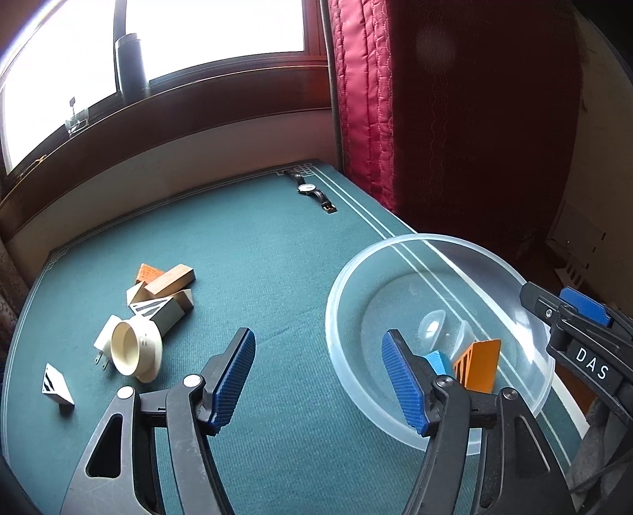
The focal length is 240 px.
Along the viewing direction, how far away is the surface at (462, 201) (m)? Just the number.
0.401

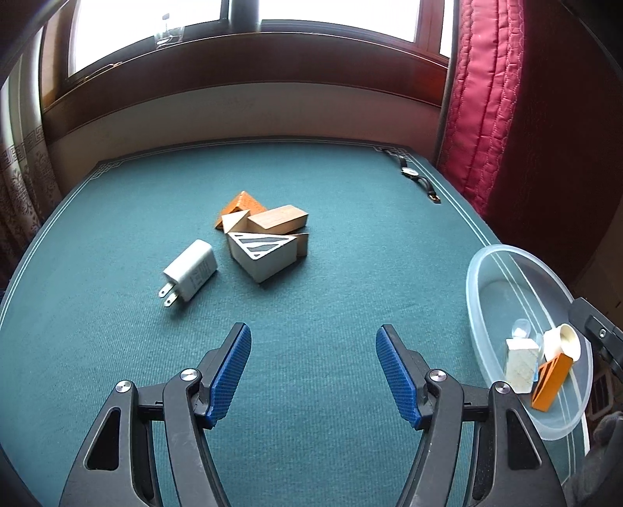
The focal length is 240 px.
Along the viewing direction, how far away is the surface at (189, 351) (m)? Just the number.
0.147

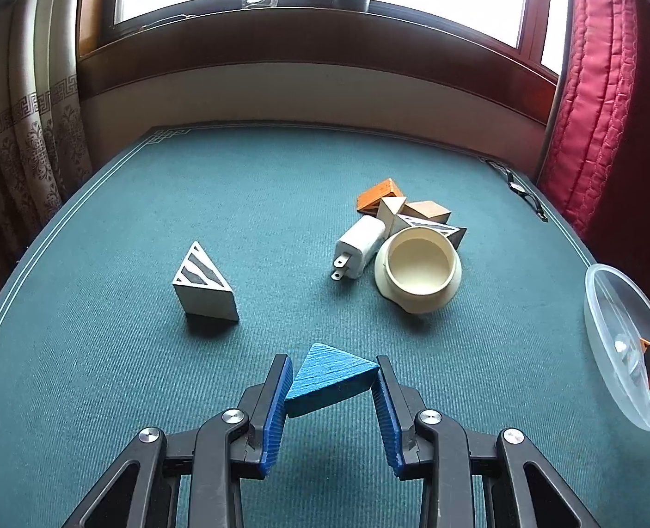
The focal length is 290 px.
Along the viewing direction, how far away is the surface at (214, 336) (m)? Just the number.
0.162

